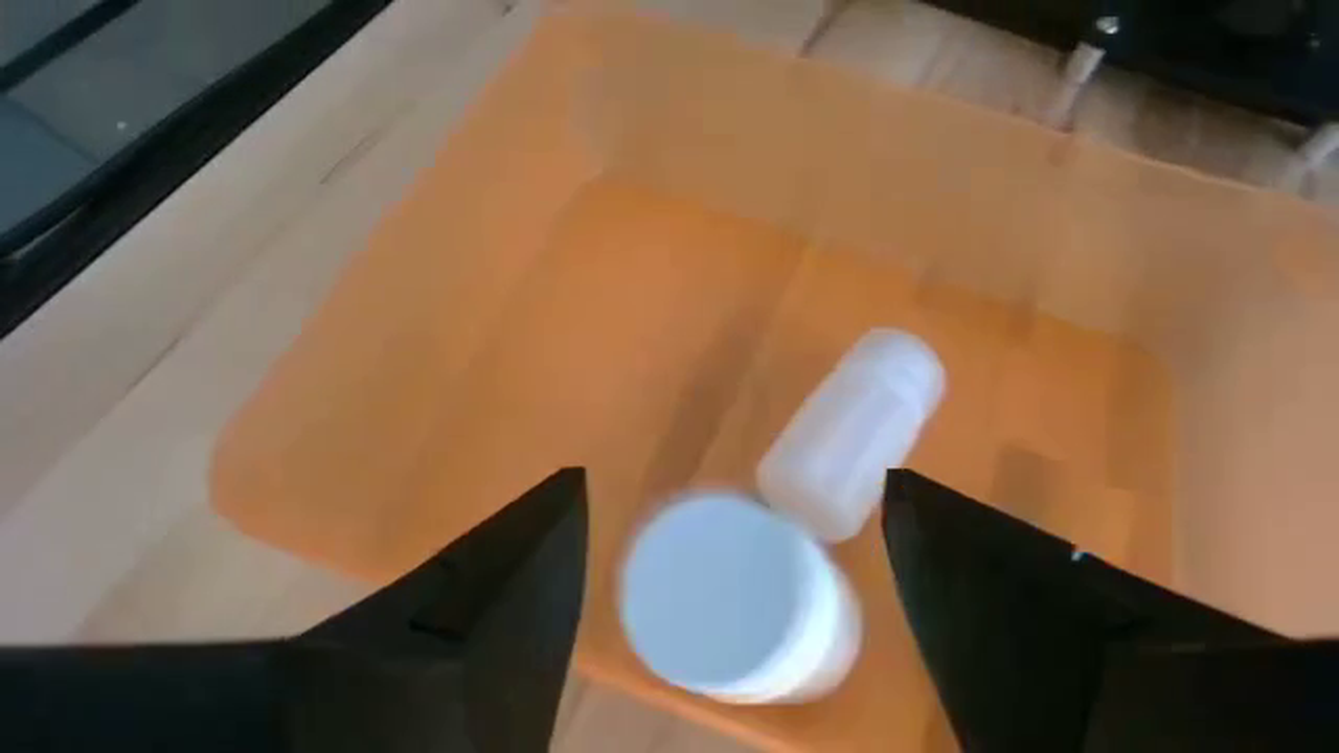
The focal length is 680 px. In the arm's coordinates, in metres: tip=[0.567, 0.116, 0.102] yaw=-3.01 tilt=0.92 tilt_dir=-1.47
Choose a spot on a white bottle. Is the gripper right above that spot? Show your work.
White bottle: pixel (737, 597)
Going straight down, the gripper lands at: (728, 543)
Offset right in the picture ≈ 0.001 m
Offset up in the picture ≈ -0.009 m
Picture right, in the arm's axes = (cos(yaw), sin(yaw)) = (cos(-3.01), sin(-3.01)) = (-0.991, -0.131)
Picture up, in the arm's axes = (-sin(yaw), cos(yaw)) = (0.131, -0.991)
Move = offset right * picture right + offset up * picture up = 0.001 * (-0.991, -0.131) + (-0.009) * (0.131, -0.991) = (-0.002, 0.009) m
Goal = tip + move = (0.567, 0.116) + (-0.002, 0.009) = (0.565, 0.125) m
Length of the move = sqrt((-0.002)^2 + 0.009^2) = 0.009 m
Lined up (within 0.02 m)? 0.009 < 0.02, so yes
